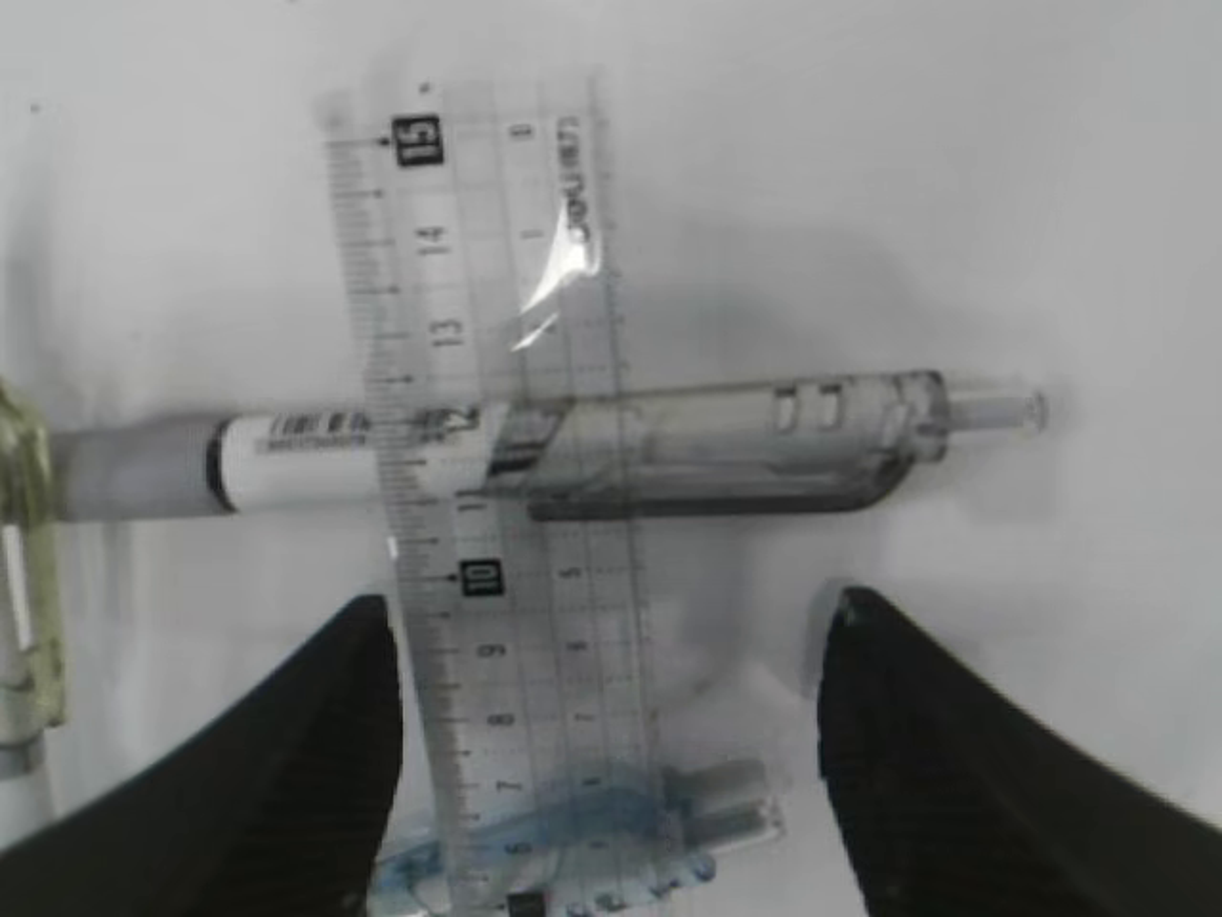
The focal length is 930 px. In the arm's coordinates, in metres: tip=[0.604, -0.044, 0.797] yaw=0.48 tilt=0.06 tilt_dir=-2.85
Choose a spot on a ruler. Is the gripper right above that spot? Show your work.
Ruler: pixel (501, 497)
Where the gripper would land: (606, 619)
Offset right in the image ≈ -0.013 m
Offset up in the image ≈ 0.019 m
Image right, in the arm's axes = (cos(yaw), sin(yaw)) = (cos(0.48), sin(0.48)) = (0.887, 0.462)
Image up, in the arm's axes = (-sin(yaw), cos(yaw)) = (-0.462, 0.887)
Move = offset right · image right + offset up · image up = -0.013 · (0.887, 0.462) + 0.019 · (-0.462, 0.887) = (-0.020, 0.011) m
Goal = tip + move = (0.604, -0.044) + (-0.020, 0.011) = (0.584, -0.033) m
Length of the move = √((-0.020)² + 0.011²) = 0.023 m
Lined up (within 0.02 m)? 0.023 ≥ 0.02, so no
